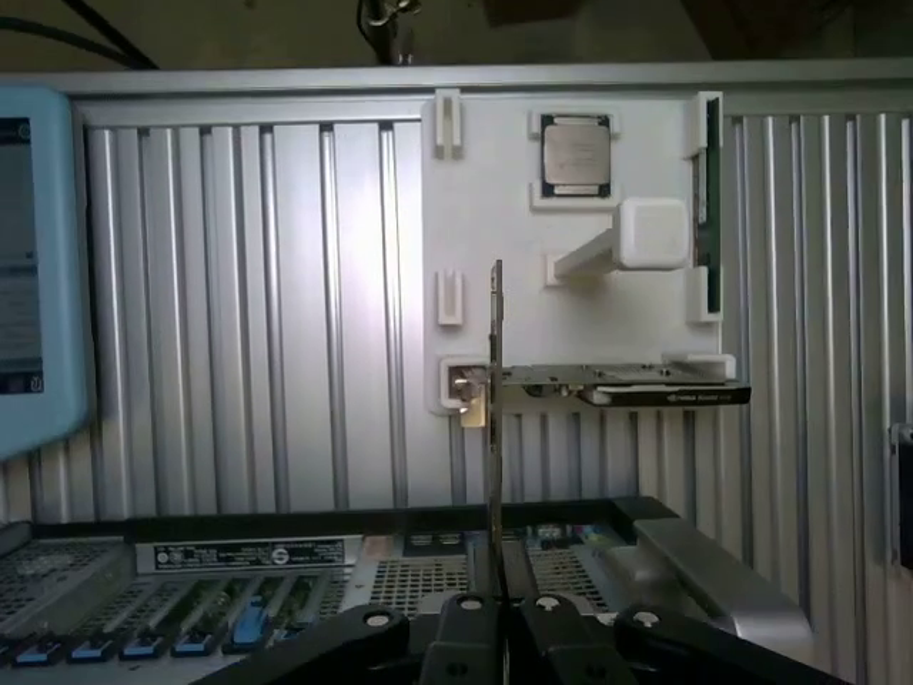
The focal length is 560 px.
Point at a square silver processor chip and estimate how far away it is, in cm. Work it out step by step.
Location: (575, 141)
Endpoints: (576, 117), (576, 194)
Apparent size = 194 - 117 = 77 px
Actual size ≈ 4.9 cm
Depth = focal length · actual size / apparent size = 560 · 4.9 / 77 = 35.6 cm
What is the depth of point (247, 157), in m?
0.365
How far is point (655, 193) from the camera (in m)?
0.369
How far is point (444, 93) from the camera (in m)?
0.344
